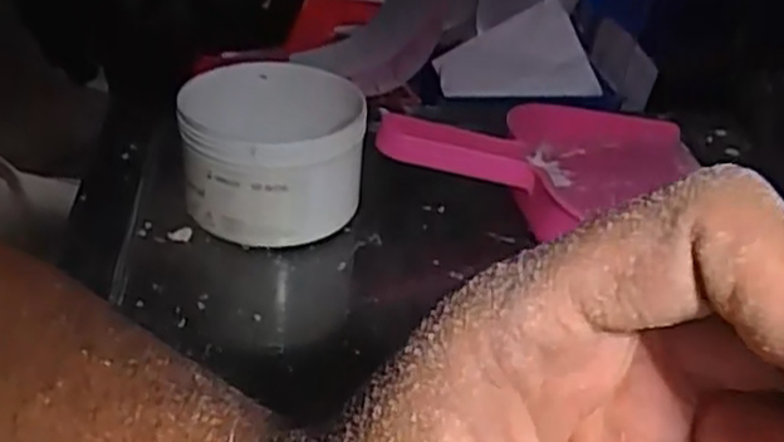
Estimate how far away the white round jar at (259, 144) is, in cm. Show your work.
Edge pixels: (178, 126), (366, 126)
Physical size ≈ 9.8 cm
Apparent size = 366 − 178 = 188 px
Focal length ≈ 840 px
Depth = focal length × physical size ÷ apparent size = 840 × 9.8 ÷ 188 = 43.8 cm
